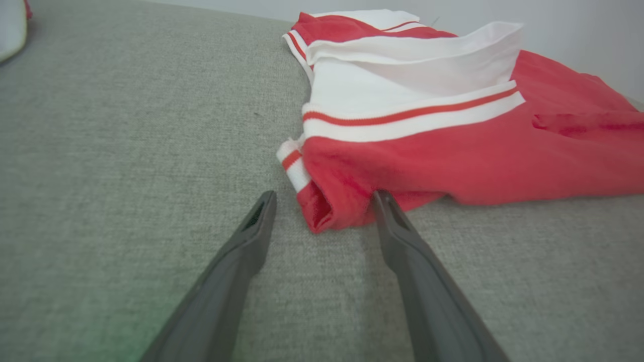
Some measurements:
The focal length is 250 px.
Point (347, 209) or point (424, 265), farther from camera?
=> point (347, 209)
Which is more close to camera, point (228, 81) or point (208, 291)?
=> point (208, 291)
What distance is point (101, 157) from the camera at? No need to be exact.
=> 0.10 m
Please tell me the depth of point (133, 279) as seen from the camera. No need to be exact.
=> 0.07 m
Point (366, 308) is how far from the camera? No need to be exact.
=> 0.08 m
